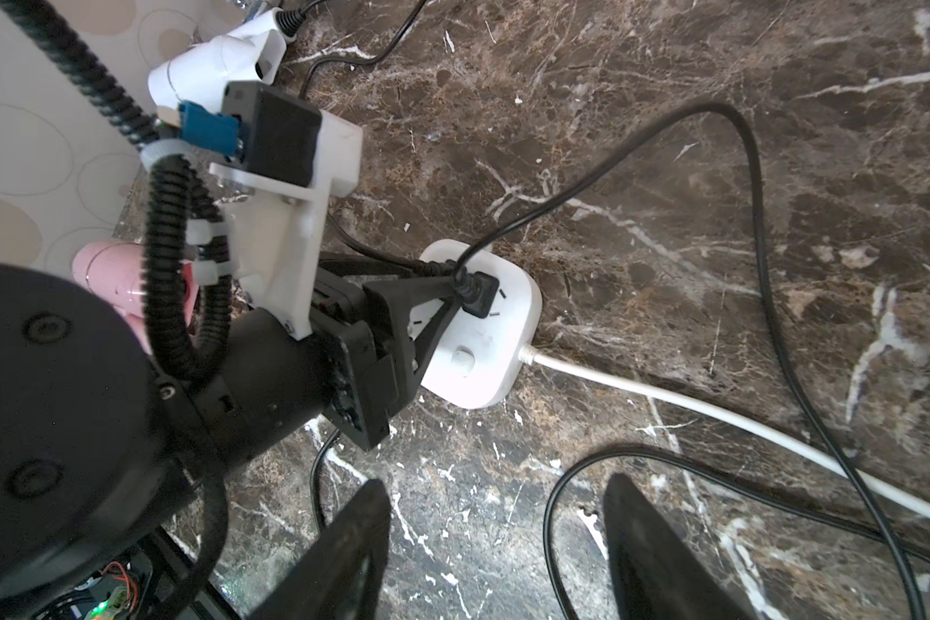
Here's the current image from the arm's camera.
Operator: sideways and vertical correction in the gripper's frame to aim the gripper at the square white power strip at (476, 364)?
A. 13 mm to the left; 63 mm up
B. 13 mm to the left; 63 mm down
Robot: B. 13 mm to the left; 63 mm down
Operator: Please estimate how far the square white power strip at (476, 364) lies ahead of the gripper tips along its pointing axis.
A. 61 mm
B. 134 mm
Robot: B. 134 mm
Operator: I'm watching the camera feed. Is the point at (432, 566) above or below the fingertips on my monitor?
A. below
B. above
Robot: A. below
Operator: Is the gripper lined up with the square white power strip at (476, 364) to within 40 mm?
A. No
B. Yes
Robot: A. No
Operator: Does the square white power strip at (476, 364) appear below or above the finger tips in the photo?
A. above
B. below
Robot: A. above
